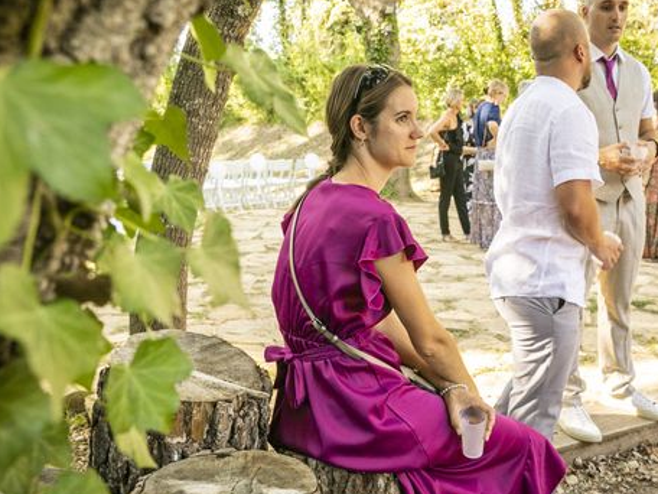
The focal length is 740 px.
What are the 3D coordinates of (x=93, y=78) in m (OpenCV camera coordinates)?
(-0.17, -0.12, 0.52)

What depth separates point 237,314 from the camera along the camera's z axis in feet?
20.7

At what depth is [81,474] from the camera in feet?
2.67

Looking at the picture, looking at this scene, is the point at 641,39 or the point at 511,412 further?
the point at 641,39

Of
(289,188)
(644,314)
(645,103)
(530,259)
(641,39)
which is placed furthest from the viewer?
(641,39)

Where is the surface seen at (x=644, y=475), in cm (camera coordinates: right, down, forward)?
(148, 108, 348)

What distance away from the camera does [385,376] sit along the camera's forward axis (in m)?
2.20

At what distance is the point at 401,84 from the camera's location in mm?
2450

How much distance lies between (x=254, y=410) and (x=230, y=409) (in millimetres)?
93

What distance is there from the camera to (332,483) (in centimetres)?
216

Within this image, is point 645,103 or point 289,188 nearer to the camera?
point 645,103

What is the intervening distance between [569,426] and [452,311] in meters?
2.75

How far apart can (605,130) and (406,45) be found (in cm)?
2032

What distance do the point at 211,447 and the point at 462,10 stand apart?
2301 centimetres

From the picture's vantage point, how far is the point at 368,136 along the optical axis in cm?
242

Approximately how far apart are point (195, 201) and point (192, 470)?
4.10 ft

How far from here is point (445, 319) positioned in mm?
5974

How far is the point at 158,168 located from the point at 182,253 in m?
3.27

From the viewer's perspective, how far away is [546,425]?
284 cm

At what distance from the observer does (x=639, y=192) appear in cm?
353

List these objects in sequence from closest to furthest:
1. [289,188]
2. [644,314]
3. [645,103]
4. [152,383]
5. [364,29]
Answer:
1. [152,383]
2. [645,103]
3. [644,314]
4. [364,29]
5. [289,188]

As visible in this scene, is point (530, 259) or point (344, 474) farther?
point (530, 259)

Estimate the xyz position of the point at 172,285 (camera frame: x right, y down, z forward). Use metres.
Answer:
(-0.15, 0.04, 0.72)
